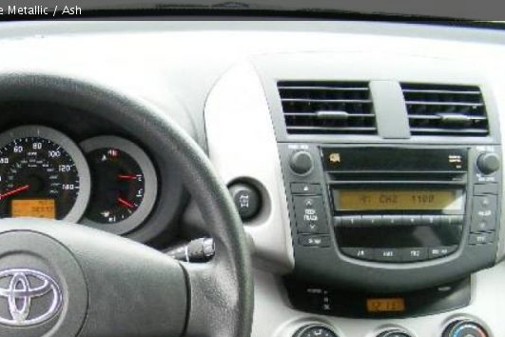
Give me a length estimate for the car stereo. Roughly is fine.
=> 0.2 m
